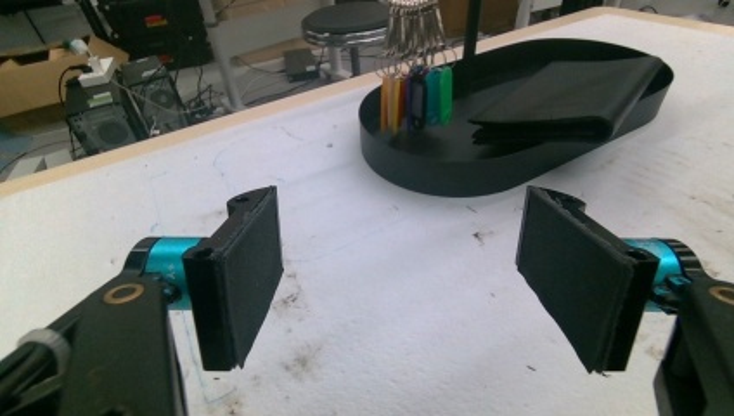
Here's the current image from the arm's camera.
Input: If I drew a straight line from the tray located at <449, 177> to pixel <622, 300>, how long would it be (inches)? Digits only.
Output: 7.3
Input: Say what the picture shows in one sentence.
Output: A robot gripper is open above a white table, facing a black tray that holds a folded black item, with a bunch of colorful key tags hanging beside it.
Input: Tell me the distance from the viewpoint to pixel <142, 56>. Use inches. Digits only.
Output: 89.6
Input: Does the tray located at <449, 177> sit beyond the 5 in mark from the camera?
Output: Yes
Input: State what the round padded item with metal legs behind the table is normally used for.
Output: Sitting on.
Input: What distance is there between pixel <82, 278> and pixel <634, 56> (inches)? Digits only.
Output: 19.6
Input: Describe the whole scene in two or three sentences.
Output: Two black gripper jaws with teal parts reach over a scuffed white tabletop with a wooden edge. Beyond them is a black oval tray with a folded black item in it, and colorful key tags hang on metal rings at its left side. Behind the table are a stool, a cardboard box, and electronic equipment with cables on the floor.
